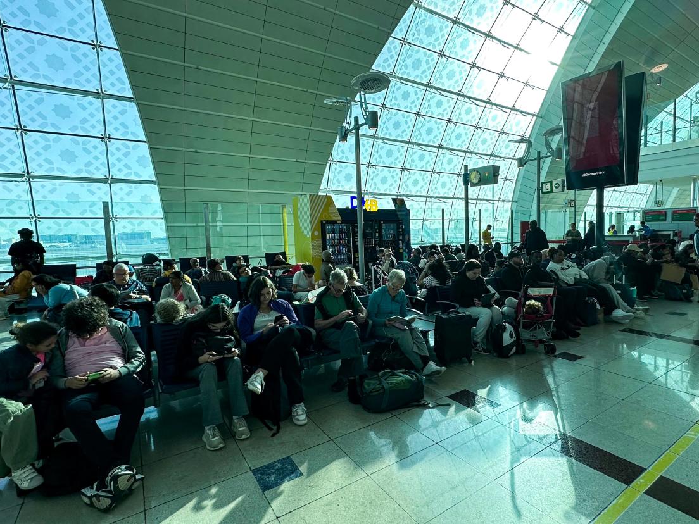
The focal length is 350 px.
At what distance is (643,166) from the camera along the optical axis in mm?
17560

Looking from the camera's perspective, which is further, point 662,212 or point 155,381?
point 662,212

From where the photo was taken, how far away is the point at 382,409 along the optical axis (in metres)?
3.44

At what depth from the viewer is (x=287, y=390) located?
343cm

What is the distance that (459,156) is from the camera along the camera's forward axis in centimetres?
2158

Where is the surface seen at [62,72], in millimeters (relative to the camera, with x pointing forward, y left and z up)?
(11624, 9744, 6444)

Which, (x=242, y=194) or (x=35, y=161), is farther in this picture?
(x=242, y=194)

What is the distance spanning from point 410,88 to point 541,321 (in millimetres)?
15990

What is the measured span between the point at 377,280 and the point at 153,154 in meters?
10.4

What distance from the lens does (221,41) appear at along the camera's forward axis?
1268 cm

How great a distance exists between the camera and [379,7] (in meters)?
13.5

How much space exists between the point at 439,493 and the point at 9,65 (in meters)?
16.1

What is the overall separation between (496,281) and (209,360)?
502 centimetres

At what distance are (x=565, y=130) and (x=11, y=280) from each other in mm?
15521

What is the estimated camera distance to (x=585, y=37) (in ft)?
66.4

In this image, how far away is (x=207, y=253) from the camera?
12.1 metres

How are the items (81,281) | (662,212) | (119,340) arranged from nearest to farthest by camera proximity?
(119,340), (81,281), (662,212)

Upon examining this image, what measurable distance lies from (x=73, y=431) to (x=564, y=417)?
402cm

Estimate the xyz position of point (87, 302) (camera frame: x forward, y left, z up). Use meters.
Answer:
(2.80, 2.14, -0.33)

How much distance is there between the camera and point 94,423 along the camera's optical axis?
2416 millimetres

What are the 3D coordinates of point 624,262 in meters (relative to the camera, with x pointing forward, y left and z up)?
(8.58, -6.66, -0.01)

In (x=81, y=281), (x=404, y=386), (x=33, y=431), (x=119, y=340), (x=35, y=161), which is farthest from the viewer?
(x=35, y=161)

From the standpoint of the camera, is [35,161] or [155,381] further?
[35,161]
